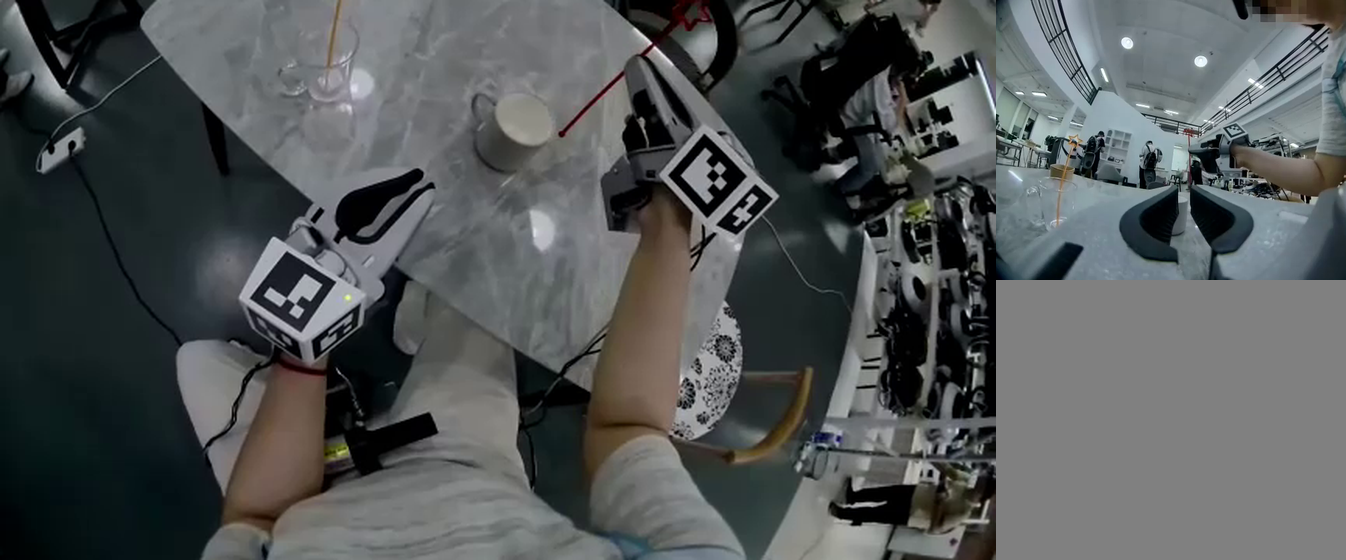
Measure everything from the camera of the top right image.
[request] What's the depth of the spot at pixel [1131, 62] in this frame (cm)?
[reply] Looks like 467.6 centimeters.
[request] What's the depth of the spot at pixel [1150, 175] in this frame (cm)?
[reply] Looks like 259.8 centimeters.
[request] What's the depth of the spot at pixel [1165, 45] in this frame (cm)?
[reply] Looks like 362.5 centimeters.
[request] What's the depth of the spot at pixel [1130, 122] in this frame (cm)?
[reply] Looks like 390.5 centimeters.
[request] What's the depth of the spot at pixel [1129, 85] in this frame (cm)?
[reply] Looks like 643.0 centimeters.
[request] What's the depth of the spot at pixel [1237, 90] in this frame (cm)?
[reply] Looks like 467.4 centimeters.
